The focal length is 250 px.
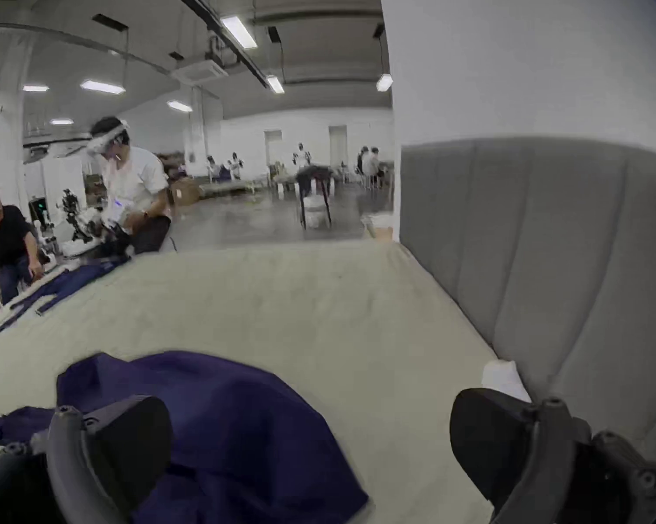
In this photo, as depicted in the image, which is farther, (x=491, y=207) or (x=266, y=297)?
(x=266, y=297)

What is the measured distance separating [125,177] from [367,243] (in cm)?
137.4

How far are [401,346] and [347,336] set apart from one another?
0.102 meters

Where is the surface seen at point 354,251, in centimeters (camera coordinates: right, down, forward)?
(9.4, -3.7, 87.6)

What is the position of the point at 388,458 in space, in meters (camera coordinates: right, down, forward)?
(0.077, 0.233, 0.232)

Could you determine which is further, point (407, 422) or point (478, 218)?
point (478, 218)

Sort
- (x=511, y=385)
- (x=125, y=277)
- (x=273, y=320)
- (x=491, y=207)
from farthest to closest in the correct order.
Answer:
1. (x=125, y=277)
2. (x=273, y=320)
3. (x=491, y=207)
4. (x=511, y=385)

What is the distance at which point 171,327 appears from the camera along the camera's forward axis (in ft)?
1.547

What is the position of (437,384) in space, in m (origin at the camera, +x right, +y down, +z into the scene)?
(0.174, 0.188, 0.335)

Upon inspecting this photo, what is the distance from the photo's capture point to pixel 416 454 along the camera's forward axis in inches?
9.11

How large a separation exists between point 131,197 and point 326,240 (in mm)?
1876

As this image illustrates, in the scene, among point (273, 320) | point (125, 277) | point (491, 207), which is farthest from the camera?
point (125, 277)

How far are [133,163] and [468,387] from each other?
1.717 meters

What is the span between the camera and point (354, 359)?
0.396 meters

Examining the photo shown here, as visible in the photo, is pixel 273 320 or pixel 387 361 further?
pixel 273 320

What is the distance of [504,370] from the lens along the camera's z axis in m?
0.292

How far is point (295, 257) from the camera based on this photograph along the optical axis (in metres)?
0.838

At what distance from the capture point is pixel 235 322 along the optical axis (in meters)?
0.497

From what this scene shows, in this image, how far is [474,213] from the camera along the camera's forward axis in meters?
0.446

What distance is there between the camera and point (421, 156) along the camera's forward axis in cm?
67.9

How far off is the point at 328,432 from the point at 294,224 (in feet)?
10.463

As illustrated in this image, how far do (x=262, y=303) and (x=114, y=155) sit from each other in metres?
1.313

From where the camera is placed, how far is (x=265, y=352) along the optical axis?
0.413m
